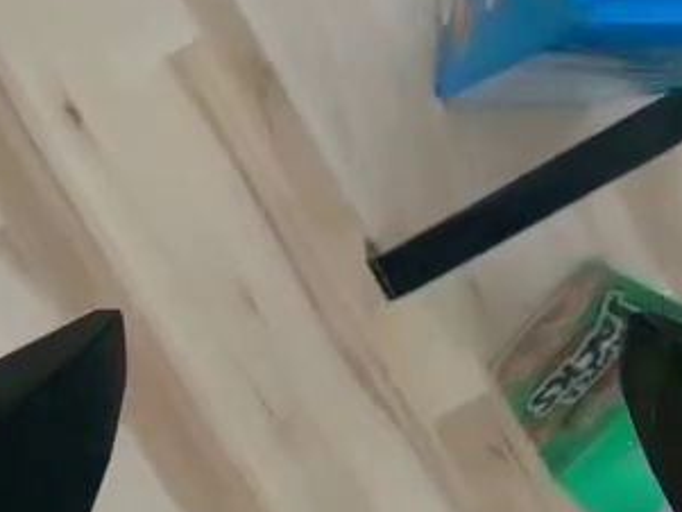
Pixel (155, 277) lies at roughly 35.4 cm from the camera.
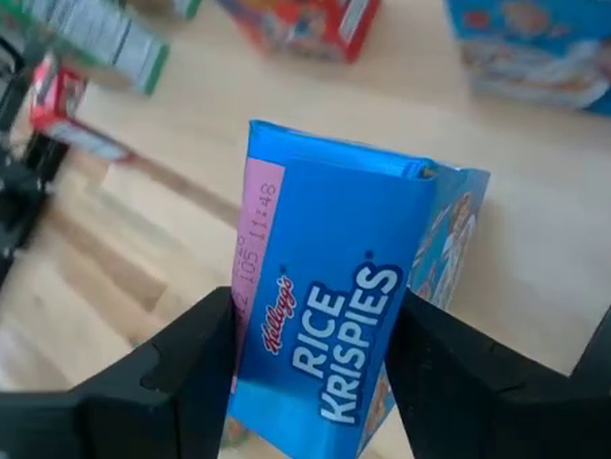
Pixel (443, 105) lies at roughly 22.4 cm from the camera.
